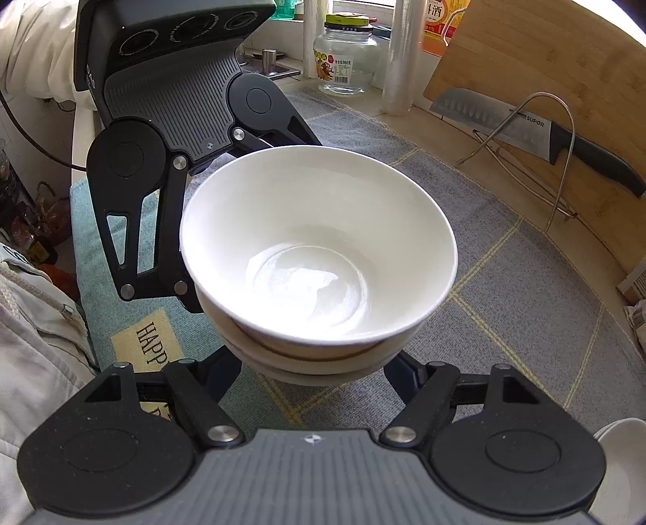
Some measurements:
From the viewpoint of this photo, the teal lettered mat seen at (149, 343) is 0.200m away.
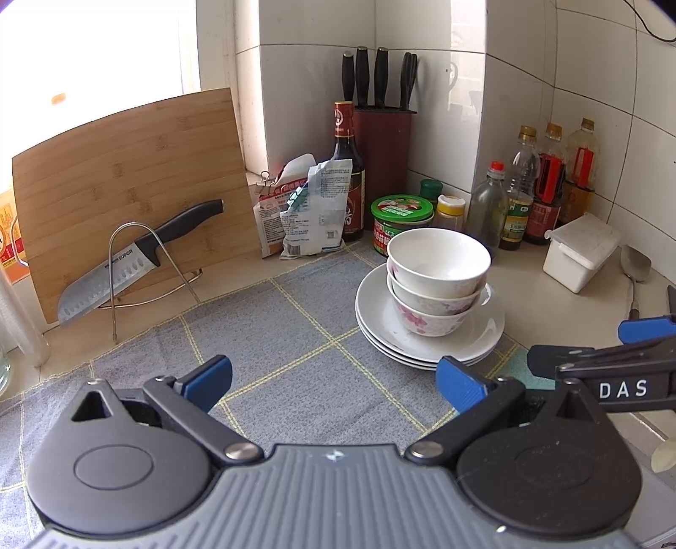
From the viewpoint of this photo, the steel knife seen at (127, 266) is 0.352m away.
